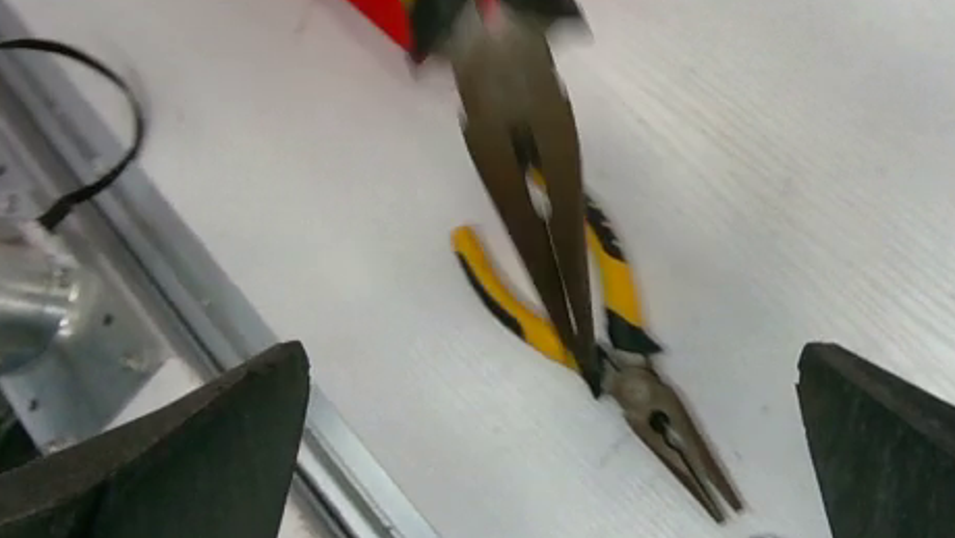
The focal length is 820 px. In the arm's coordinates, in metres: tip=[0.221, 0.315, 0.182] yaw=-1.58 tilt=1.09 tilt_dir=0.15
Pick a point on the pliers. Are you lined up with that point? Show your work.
Pliers: at (625, 374)
Spot straight below the gripper: (694, 399)
Gap right in the picture ≈ -0.026 m
Gap up in the picture ≈ 0.011 m
Picture right, in the arm's axes = (cos(yaw), sin(yaw)) = (cos(-1.58), sin(-1.58)) = (-0.009, -1.000)
Picture up, in the arm's axes = (-sin(yaw), cos(yaw)) = (1.000, -0.009)
Move = gap right × picture right + gap up × picture up = -0.026 × (-0.009, -1.000) + 0.011 × (1.000, -0.009) = (0.011, 0.026) m
Target = tip + move = (0.221, 0.315) + (0.011, 0.026) = (0.232, 0.341) m
Length of the move = √(0.011² + 0.026²) = 0.028 m
Lined up (within 0.02 m)? 0.028 ≥ 0.02, so no
